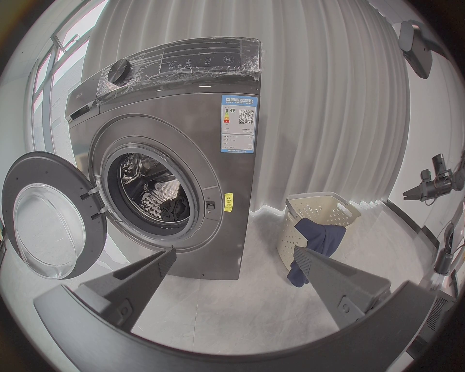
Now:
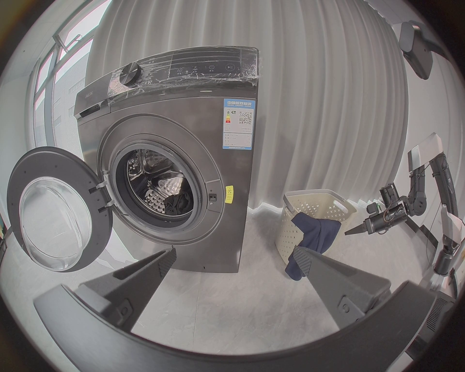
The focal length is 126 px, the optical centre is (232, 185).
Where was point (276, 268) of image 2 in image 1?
[278, 274]
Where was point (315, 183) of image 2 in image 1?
[317, 185]
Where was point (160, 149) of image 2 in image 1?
[151, 152]
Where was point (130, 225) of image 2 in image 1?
[126, 232]
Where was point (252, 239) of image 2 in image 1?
[253, 243]
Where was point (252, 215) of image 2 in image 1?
[253, 218]
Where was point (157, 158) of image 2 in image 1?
[153, 161]
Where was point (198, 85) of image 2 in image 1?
[194, 80]
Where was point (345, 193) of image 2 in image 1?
[348, 195]
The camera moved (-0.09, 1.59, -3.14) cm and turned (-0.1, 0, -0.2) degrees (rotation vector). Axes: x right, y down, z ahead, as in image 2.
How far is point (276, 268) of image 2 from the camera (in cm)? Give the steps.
Match in image 1: (278, 274)
Lens distortion: too large to triangulate
Depth: about 58.5 cm
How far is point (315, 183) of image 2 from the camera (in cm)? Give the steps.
Match in image 1: (317, 185)
Lens distortion: too large to triangulate
Depth: about 98.7 cm
